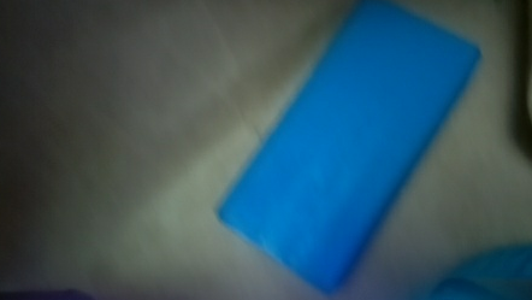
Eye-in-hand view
1. For the blue block at (325, 176), is its width over 70 millimetres? Answer yes or no.
no
2. Give me the depth of the blue block at (325, 176). Give it in mm.
85
3. What is the real-world size of the blue block at (325, 176) at its longest? Give it in mm.
62
